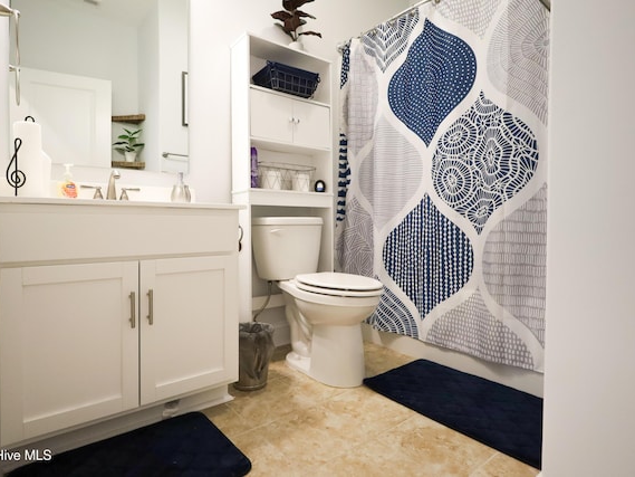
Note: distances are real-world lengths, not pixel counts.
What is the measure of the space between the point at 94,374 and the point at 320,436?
0.77 meters

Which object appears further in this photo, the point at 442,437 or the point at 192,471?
the point at 442,437

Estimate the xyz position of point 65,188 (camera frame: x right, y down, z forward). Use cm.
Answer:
(-100, -20, 144)

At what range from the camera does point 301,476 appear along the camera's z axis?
3.57 ft

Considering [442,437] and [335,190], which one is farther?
[335,190]

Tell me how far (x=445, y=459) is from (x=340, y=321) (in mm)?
645

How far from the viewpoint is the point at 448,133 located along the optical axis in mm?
1831

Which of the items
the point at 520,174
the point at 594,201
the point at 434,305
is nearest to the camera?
the point at 594,201

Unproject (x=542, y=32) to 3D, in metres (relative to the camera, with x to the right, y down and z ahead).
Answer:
(0.93, -0.85, 1.56)

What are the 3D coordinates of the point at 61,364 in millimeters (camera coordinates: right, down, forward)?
(-755, 372, 1072)

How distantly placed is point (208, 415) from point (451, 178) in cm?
150

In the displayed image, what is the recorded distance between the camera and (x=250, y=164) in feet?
6.30

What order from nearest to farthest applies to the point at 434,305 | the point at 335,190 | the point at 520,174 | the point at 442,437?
the point at 442,437 → the point at 520,174 → the point at 434,305 → the point at 335,190

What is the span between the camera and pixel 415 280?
6.53ft

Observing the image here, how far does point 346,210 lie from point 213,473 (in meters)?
1.62

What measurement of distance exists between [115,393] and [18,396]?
25cm

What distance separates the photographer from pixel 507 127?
5.33 ft

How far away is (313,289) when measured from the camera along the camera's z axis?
167 centimetres

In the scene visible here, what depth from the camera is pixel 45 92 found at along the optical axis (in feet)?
4.93

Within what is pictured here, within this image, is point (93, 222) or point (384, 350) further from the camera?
point (384, 350)

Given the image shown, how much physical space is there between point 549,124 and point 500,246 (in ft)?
3.14

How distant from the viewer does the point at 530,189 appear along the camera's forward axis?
1.56 m

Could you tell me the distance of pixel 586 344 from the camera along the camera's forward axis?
72cm
